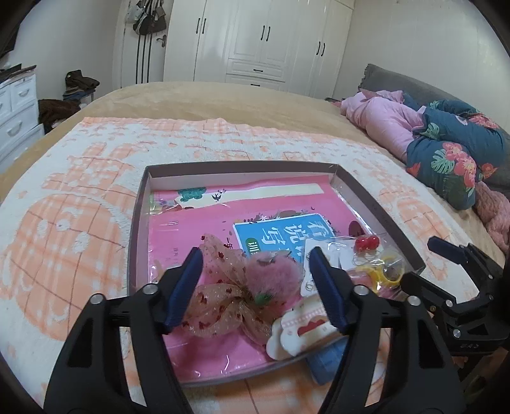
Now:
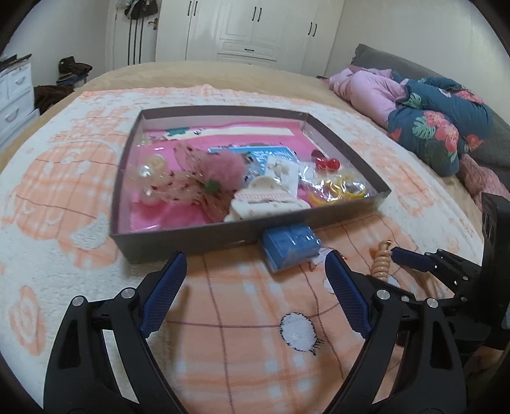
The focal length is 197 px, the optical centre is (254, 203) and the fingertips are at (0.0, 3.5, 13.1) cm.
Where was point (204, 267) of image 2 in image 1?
[247, 388]
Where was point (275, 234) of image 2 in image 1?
[321, 354]
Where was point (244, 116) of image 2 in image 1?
[270, 172]
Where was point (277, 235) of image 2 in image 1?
[324, 357]
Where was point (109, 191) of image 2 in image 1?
[119, 286]
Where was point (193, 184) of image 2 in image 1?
[230, 302]
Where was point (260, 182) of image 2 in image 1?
[308, 299]
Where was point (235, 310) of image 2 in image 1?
out of view
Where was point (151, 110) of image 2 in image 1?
[160, 167]
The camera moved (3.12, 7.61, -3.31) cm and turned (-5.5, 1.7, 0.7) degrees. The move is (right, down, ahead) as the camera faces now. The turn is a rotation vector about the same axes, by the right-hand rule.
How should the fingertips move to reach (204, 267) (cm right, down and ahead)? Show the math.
In image 1: (247, 388)
Lens distortion: too large to triangulate
Depth by eye: about 13.9 cm
Right of the camera: about -3.8 cm
Down from the camera: about 4.9 cm
Offset = (right, down, depth) - fingertips = (-3.8, 4.9, 13.9) - (0.0, 3.5, 13.1) = (-3.8, 1.4, 0.8) cm
Would closing now pinch that exact spot? maybe
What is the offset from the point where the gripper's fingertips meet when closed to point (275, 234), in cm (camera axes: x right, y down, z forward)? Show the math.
In image 1: (321, 354)
Lens distortion: too large to triangulate
Depth by eye: about 14.8 cm
Right of the camera = (x - centre x) * depth / focal length = (275 - 254) * 14.8 / 197 = 1.6 cm
Down from the camera = (y - centre y) * depth / focal length = (234 - 203) * 14.8 / 197 = 2.3 cm
Offset = (right, down, depth) - fingertips = (1.6, 2.3, 14.8) - (0.0, 3.5, 13.1) = (1.6, -1.2, 1.7) cm
Would closing now pinch that exact spot? no
